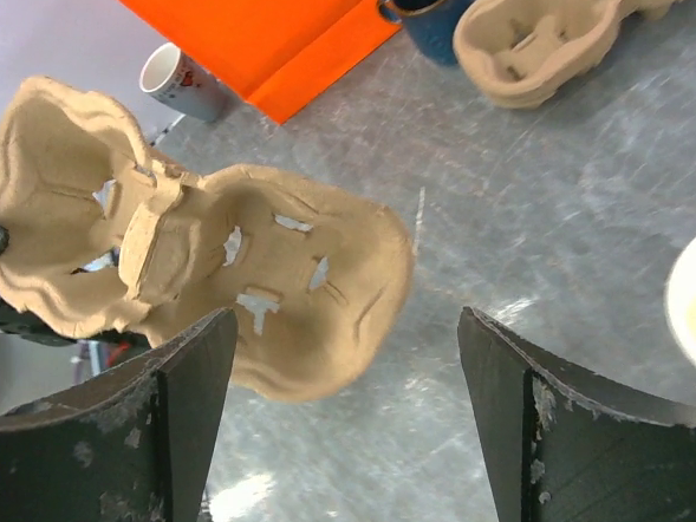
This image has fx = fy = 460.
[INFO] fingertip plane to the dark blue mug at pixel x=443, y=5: 31.4 centimetres
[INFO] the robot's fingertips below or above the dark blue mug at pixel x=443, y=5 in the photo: Below
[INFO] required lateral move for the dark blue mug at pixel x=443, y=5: Right
